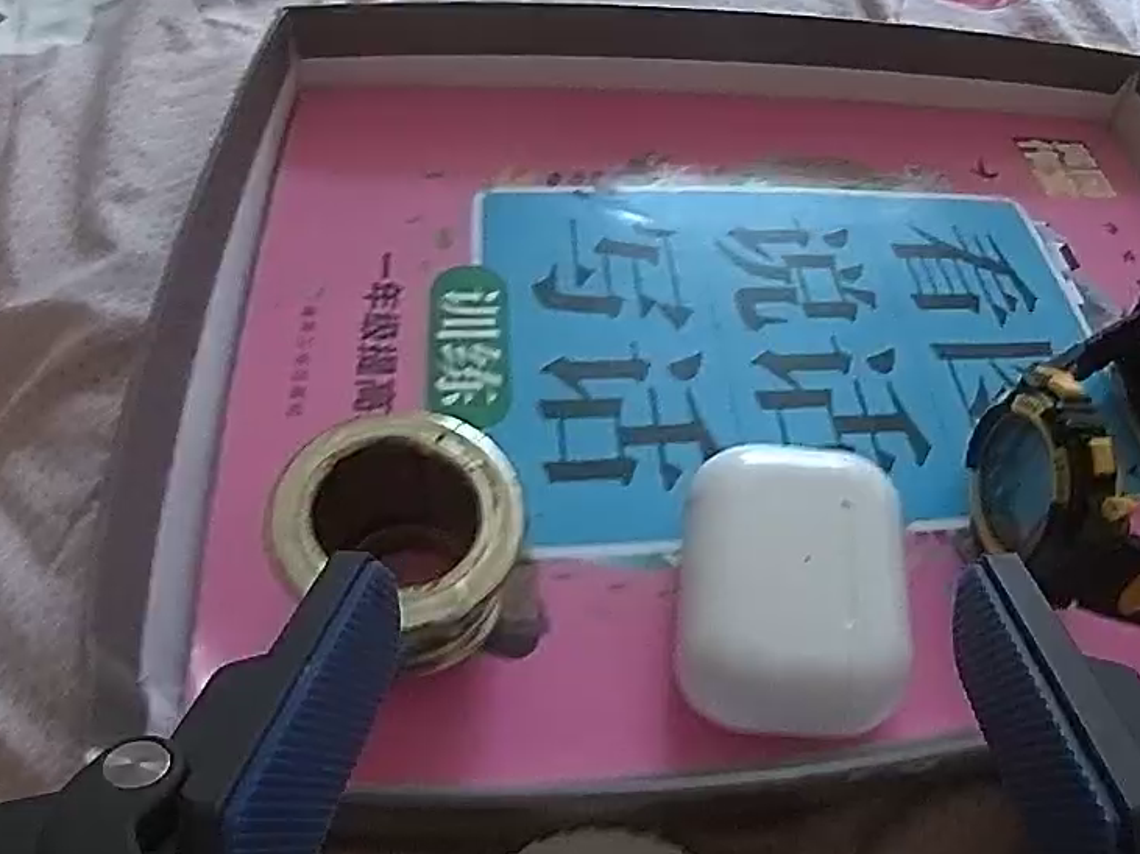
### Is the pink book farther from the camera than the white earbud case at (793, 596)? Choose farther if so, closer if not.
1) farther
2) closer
1)

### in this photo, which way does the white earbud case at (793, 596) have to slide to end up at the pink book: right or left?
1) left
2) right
1)

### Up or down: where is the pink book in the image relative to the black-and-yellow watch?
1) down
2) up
2)

